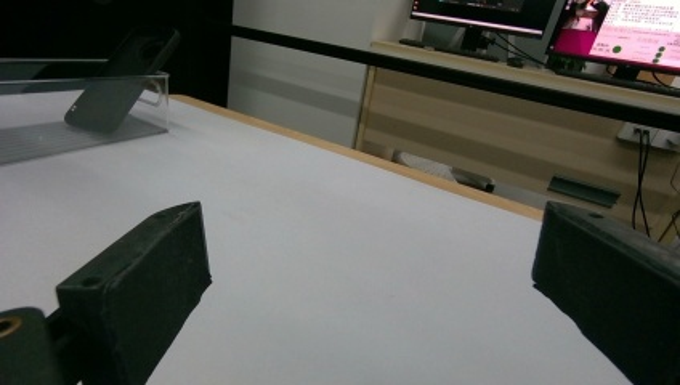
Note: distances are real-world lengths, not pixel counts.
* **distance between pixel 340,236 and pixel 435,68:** 903 millimetres
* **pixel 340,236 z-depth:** 297 millimetres
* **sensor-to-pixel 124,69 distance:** 446 millimetres
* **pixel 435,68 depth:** 1047 millimetres
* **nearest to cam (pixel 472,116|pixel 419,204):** Pixel 419,204
